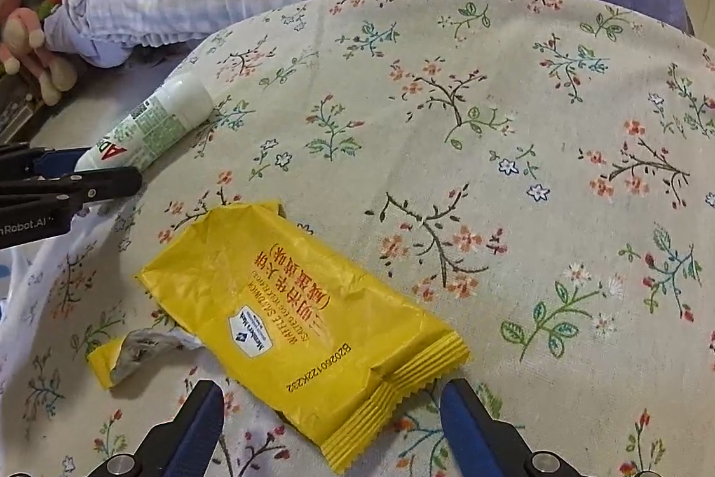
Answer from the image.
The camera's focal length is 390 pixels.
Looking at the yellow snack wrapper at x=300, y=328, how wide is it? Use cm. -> Close to 5.7 cm.
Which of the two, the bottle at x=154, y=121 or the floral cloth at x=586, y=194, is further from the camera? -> That's the bottle.
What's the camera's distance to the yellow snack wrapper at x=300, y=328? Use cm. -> Estimated at 13.0 cm.
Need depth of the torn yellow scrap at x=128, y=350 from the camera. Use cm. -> It's about 15.4 cm away.
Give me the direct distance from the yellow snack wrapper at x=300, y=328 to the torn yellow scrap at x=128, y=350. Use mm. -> They're about 83 mm apart.
